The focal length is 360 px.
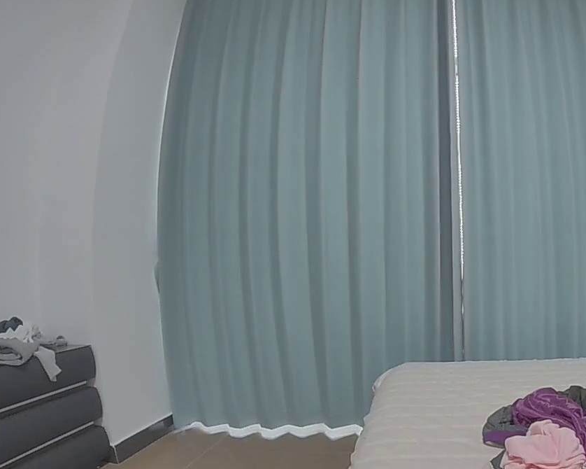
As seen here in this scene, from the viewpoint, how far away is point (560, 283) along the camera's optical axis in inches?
55.00

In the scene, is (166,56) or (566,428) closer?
(566,428)

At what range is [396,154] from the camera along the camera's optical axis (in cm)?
174.3

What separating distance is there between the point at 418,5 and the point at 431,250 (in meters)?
1.37

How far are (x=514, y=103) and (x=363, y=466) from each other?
1.80 metres

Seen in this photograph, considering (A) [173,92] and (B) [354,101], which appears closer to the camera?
(B) [354,101]

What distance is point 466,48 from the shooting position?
1709mm

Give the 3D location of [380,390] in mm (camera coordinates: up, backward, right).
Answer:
(-492, -1060, 255)

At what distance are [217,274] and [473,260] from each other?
130.4 centimetres

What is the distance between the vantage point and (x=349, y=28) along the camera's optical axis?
1.93 meters

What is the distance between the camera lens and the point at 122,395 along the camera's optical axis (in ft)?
5.63

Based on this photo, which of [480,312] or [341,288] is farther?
[341,288]

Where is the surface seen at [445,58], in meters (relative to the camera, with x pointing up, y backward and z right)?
(0.950, -1.739, 0.704)

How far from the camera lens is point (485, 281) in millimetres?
1515

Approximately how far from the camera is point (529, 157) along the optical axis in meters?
1.53

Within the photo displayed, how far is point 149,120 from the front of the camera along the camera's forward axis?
6.869 ft

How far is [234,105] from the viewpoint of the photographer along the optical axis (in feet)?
6.80

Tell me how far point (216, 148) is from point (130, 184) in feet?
1.56

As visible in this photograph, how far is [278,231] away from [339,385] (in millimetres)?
827

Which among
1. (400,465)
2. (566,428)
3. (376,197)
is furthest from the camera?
(376,197)

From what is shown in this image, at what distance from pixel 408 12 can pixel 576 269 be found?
1.65 metres

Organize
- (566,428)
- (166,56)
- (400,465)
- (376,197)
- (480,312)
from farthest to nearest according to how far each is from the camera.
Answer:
1. (166,56)
2. (376,197)
3. (480,312)
4. (400,465)
5. (566,428)

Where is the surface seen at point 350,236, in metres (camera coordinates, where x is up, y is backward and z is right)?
(-0.005, -1.783, 0.274)
